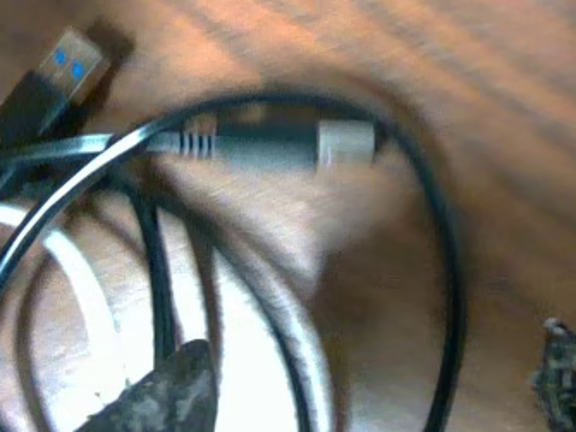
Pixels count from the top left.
Depth reading at point <368, 403>? (Unit: inches) No need to be exact. Answer in a sentence.
From where the picture was taken, point <368, 403> is about 5 in away.
Please give distance of point <367, 198> from point <566, 81>. (Unit: inches) No need to be exact. Answer in a sentence.
Between point <367, 198> and point <566, 81>, the distance is 2 in.
What's the camera depth reading for point <566, 81>? (Unit: inches) No need to be exact. Answer in a sentence.
Point <566, 81> sits 5 in from the camera.
From this vantage point, how far off is point <411, 141>? (Unit: inches) No need to be exact. Answer in a sentence.
Point <411, 141> has a depth from the camera of 5 in.
Give me the range from the camera to point <367, 198>. (Unit: inches) No need to be exact. Answer in a sentence.
The distance from the camera to point <367, 198> is 5 in.
Say the depth of point <308, 331>. (Unit: inches) No need to be exact. Answer in a sentence.
The range from the camera to point <308, 331> is 5 in.
Guess how far point <250, 67> is from the lens. (Unit: inches) No need to be exact. Answer in a sentence.
Seen from the camera, point <250, 67> lies at a depth of 5 in.
